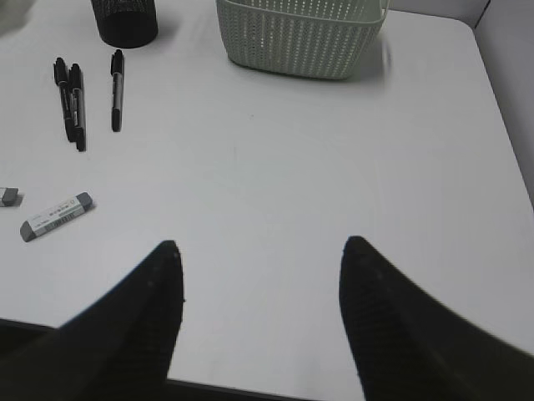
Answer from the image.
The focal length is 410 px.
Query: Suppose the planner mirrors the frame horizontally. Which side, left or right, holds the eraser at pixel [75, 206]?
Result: Right
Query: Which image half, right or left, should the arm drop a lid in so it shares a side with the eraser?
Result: Left
